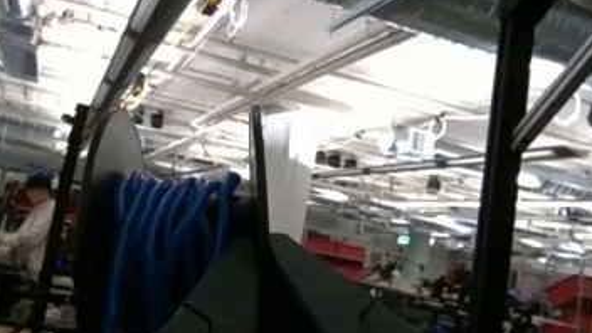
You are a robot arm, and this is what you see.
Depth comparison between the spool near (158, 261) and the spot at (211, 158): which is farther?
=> the spot at (211, 158)
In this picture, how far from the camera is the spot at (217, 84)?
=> 548 cm
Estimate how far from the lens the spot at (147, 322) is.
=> 11 cm
